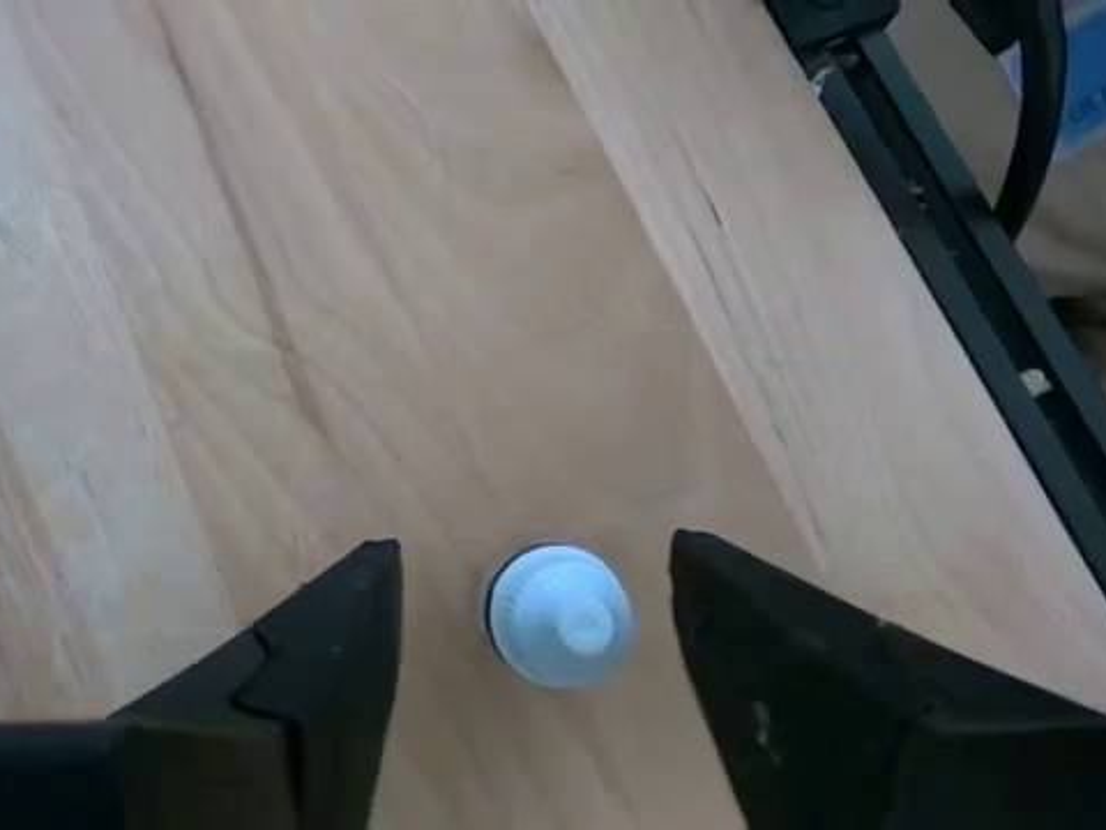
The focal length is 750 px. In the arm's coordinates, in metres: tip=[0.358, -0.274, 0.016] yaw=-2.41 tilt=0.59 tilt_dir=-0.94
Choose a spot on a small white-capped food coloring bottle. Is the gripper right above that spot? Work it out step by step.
Small white-capped food coloring bottle: pixel (558, 616)
Going straight down, the gripper lands at: (531, 553)
Offset right in the image ~ 0.000 m
Offset up in the image ~ -0.009 m
Image right, in the arm's axes = (cos(yaw), sin(yaw)) = (cos(-2.41), sin(-2.41)) = (-0.744, -0.668)
Image up, in the arm's axes = (-sin(yaw), cos(yaw)) = (0.668, -0.744)
Move = offset right * image right + offset up * image up = 0.000 * (-0.744, -0.668) + (-0.009) * (0.668, -0.744) = (-0.006, 0.007) m
New position = tip + move = (0.358, -0.274) + (-0.006, 0.007) = (0.352, -0.267) m
Length of the move = sqrt((-0.006)**2 + 0.007**2) = 0.009 m
Lined up (within 0.02 m)? 0.009 < 0.02, so yes
